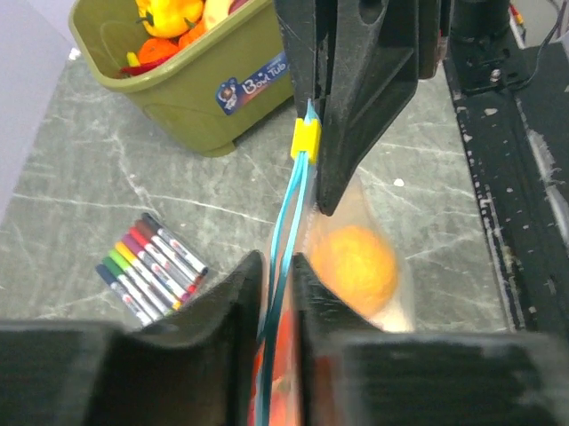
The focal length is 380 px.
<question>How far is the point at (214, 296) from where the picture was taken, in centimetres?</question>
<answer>Somewhere near 10.1 centimetres.</answer>
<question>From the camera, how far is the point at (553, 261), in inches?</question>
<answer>Estimated at 13.0 inches.</answer>
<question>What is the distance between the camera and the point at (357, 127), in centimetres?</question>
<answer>Looks like 16.1 centimetres.</answer>
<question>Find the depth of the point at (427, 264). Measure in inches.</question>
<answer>14.6 inches.</answer>
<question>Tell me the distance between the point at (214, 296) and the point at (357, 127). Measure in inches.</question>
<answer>About 3.8 inches.</answer>
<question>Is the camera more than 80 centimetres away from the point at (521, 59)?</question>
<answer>No.</answer>
